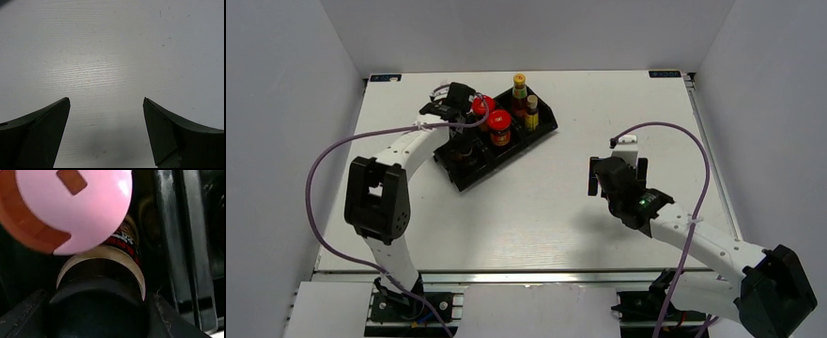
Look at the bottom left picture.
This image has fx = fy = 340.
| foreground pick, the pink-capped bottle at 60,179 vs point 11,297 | pink-capped bottle at 60,179 |
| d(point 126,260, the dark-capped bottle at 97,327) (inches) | 1.3 |
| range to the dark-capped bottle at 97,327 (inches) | 4.8 |
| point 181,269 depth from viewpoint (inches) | 6.2 |
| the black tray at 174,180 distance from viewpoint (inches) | 5.7 |
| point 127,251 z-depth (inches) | 6.0 |
